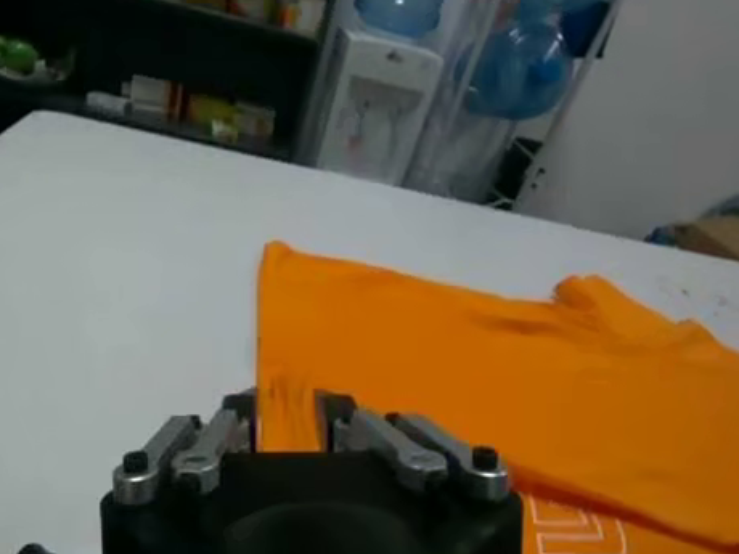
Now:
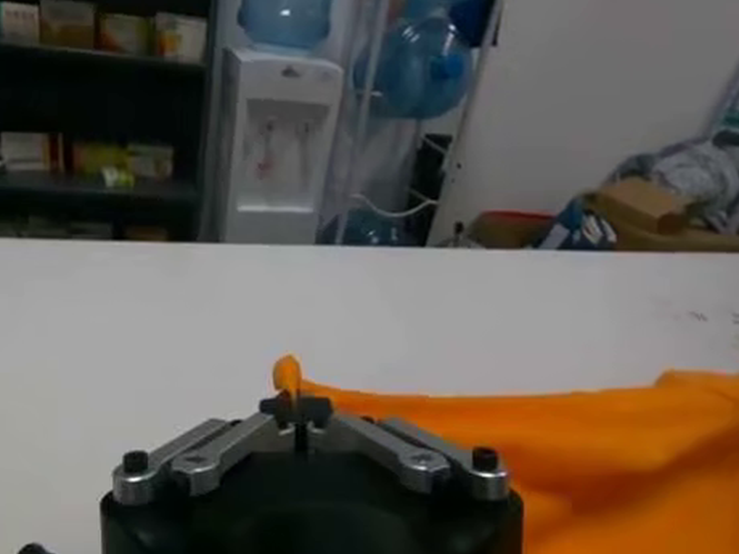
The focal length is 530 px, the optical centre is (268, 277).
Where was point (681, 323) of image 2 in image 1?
[662, 293]
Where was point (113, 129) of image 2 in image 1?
[226, 87]
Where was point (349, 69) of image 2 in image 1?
[452, 63]
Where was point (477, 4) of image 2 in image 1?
[589, 16]
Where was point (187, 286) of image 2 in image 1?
[271, 186]
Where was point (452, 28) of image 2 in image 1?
[559, 36]
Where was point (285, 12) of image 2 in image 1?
[399, 0]
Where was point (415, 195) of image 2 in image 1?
[494, 192]
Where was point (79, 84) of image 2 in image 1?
[205, 42]
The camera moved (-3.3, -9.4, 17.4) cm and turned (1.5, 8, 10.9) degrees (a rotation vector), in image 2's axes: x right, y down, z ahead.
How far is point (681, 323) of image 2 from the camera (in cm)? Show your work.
Same point in image 1: (662, 293)
Lens distortion: small
With the camera's turn undone = (662, 293) rotated by (-1.5, -8, -10.9) degrees = (555, 243)
Disparity in x = 555 - 681 = -126 px
Pixels from centre = 555 - 268 = 287 px
Depth = (focal length * move right - pixels from centre * move ahead) / disparity = (530 * (-3.3) - 287 * 17.4) / (-126) = (-1749 - 4993.8) / (-126) = -6742.8 / (-126) = 53.5 cm
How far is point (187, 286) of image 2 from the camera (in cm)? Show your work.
Same point in image 1: (271, 186)
Lens distortion: small
With the camera's turn undone = (271, 186) rotated by (-1.5, -8, -10.9) degrees = (181, 207)
Disparity in y = 207 - 286 = -79 px
Pixels from centre = 207 - 277 = -70 px
Depth = (focal length * move down - pixels from centre * move ahead) / disparity = (530 * (-9.4) - (-70) * 17.4) / (-79) = (-4982 - (-1218)) / (-79) = -3764 / (-79) = 47.6 cm
